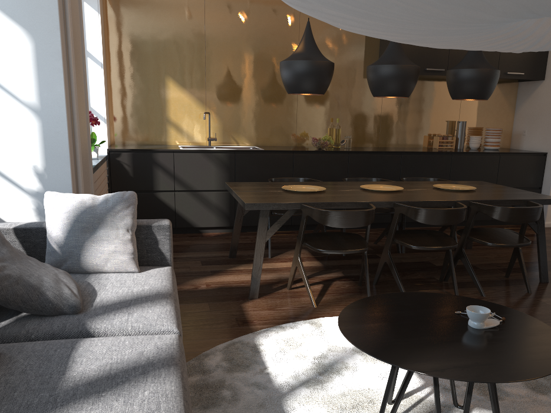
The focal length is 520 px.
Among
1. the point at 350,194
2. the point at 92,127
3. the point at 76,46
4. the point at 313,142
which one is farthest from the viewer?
the point at 313,142

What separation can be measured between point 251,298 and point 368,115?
3.61m

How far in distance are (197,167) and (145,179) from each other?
1.77ft

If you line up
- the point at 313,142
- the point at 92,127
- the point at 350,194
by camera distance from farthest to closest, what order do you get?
the point at 313,142, the point at 92,127, the point at 350,194

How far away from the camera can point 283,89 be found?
6208mm

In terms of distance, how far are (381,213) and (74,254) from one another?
2913 millimetres

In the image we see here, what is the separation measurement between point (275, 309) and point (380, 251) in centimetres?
188

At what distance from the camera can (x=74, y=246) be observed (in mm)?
2654

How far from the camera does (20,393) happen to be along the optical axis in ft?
4.95

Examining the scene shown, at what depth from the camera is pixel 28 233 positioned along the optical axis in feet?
9.16

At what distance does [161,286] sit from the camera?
8.41 ft

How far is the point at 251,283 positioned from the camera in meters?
3.61

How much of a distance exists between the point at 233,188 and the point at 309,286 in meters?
1.08

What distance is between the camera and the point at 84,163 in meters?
3.74

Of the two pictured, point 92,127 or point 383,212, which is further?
point 92,127

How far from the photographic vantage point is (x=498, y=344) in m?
1.85

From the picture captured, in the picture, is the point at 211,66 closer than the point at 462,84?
No

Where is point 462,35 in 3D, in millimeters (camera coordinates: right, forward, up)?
(434, 1244, 396)

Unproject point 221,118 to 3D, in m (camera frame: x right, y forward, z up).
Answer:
(-0.62, 6.11, 1.01)

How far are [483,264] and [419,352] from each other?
3167 mm

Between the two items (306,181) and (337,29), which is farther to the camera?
(337,29)

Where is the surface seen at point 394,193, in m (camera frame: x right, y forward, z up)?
(0.94, 4.11, 0.10)

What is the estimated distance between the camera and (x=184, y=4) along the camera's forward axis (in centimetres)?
582
